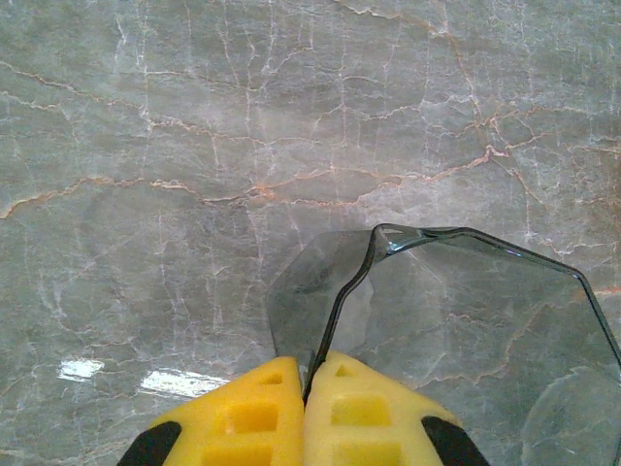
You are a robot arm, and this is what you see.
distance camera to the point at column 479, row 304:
20.7 centimetres.
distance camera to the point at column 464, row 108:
19.9 centimetres.
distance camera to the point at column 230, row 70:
17.1 centimetres.
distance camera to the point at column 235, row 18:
17.1 centimetres.
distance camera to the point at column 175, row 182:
16.9 centimetres.
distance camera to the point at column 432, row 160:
19.7 centimetres.
